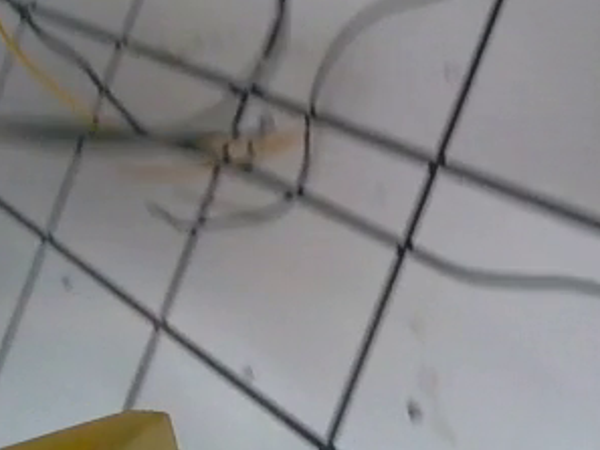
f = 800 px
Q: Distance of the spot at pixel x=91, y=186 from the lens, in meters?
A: Around 0.388 m.
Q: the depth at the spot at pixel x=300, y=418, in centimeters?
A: Around 27.9 cm.
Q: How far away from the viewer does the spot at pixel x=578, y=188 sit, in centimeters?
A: Around 22.0 cm.
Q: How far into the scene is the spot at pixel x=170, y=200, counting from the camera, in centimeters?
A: Around 34.6 cm.
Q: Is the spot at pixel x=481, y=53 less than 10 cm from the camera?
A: No.
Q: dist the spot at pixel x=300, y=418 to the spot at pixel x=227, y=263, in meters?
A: Around 0.069 m.
